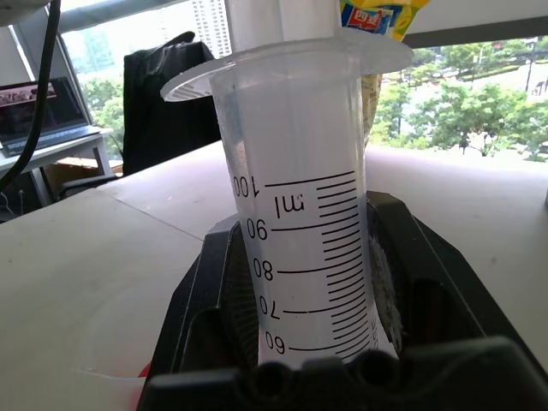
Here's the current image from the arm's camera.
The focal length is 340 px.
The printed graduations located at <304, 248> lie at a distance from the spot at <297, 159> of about 21 mm.
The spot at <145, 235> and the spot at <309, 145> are 398 mm apart.
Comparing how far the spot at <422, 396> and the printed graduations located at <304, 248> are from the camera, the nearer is the spot at <422, 396>.
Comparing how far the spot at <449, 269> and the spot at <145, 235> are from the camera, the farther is the spot at <145, 235>.
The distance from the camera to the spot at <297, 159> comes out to 76 mm.
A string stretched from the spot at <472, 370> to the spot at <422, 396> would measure 10 mm.
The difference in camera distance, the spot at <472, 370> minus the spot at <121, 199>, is -486 mm.
